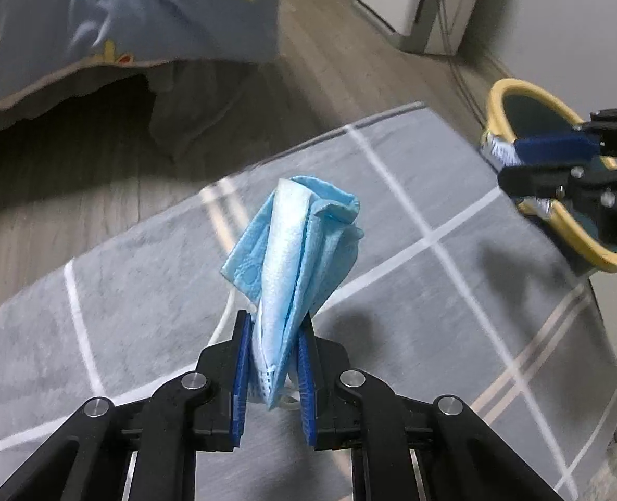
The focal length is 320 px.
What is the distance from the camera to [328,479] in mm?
152

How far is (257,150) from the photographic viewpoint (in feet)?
1.774

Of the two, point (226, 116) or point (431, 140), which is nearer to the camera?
point (431, 140)

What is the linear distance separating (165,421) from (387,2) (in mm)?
1056

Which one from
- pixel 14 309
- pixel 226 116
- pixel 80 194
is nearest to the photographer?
pixel 14 309

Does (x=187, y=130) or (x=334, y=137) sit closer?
(x=334, y=137)

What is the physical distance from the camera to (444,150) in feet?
0.863

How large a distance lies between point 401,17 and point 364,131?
29.14 inches

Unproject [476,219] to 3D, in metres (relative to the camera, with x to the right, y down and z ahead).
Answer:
(0.137, -0.024, 0.235)

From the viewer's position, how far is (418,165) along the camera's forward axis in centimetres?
25.2

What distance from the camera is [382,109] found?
63.2cm

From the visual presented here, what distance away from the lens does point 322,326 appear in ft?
0.627

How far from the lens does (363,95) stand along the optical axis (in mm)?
648

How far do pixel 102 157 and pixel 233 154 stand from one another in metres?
0.261

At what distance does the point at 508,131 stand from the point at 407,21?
0.698 meters

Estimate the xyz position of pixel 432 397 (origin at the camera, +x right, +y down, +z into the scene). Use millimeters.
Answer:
(81, 93, 178)

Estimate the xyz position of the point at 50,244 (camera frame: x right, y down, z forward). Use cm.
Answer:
(-43.3, -0.6, 41.3)

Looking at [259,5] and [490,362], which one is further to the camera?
[259,5]

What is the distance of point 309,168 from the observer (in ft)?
0.781

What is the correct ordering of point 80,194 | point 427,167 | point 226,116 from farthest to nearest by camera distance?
1. point 226,116
2. point 80,194
3. point 427,167

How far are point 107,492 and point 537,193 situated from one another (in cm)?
19.6

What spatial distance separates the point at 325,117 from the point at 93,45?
1.448ft

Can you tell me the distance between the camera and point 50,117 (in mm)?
534
